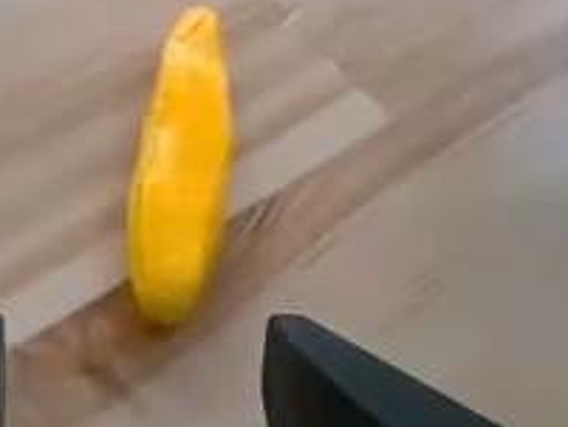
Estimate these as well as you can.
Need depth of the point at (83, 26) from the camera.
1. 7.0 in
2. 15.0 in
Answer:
1
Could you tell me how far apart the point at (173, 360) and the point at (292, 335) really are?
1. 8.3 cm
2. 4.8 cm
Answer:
2
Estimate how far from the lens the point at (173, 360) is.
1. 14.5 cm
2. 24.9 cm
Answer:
1
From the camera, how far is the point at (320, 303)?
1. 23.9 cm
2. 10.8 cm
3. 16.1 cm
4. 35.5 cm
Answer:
3
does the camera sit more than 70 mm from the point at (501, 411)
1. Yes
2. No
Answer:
1
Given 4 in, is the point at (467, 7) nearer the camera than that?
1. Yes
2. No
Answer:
2
